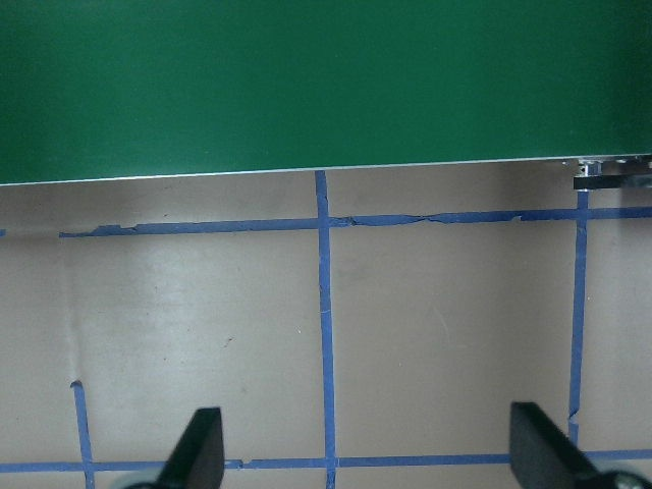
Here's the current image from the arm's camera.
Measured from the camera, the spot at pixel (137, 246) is 44.8 centimeters away.
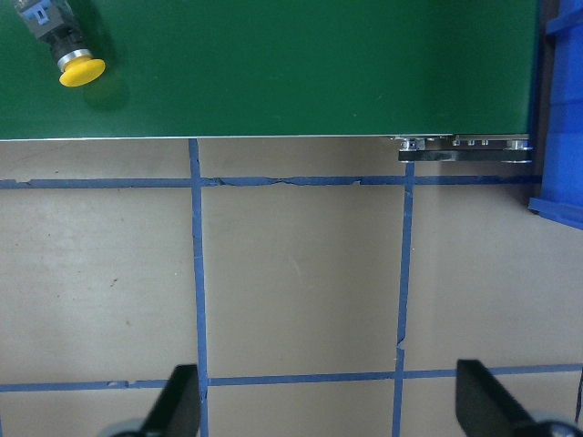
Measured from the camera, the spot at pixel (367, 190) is 47.7 centimeters away.
